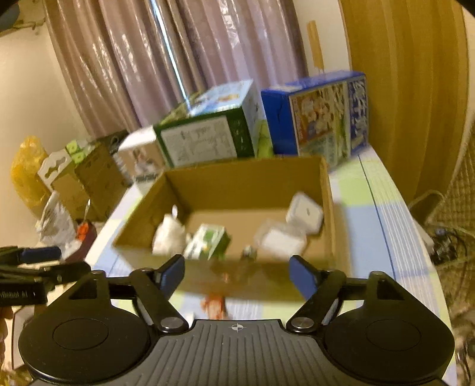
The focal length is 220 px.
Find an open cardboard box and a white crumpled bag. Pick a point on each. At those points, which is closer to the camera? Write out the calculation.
Open cardboard box: pixel (234, 178), depth ≈ 44.2 cm
White crumpled bag: pixel (169, 236), depth ≈ 39.9 cm
Depths: 39.9 < 44.2
Closer: white crumpled bag
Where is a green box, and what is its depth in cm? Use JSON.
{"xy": [208, 137], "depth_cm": 43.8}
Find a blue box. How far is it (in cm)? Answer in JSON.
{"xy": [324, 116], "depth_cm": 43.2}
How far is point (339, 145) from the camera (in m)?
0.499
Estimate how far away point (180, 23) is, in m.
1.005
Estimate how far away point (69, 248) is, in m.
0.932
